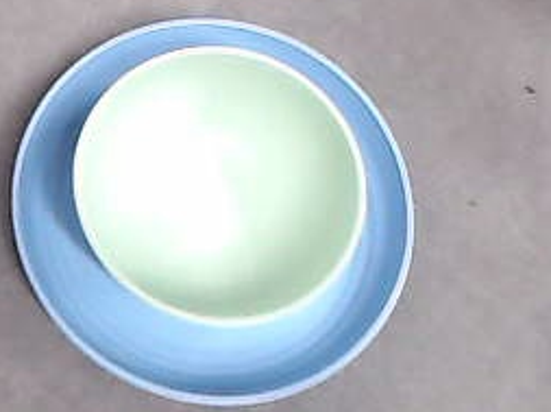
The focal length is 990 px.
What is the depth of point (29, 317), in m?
0.479
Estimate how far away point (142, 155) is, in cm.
50.0
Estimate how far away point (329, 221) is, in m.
0.483
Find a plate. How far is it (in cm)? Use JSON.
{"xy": [53, 260], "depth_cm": 47.9}
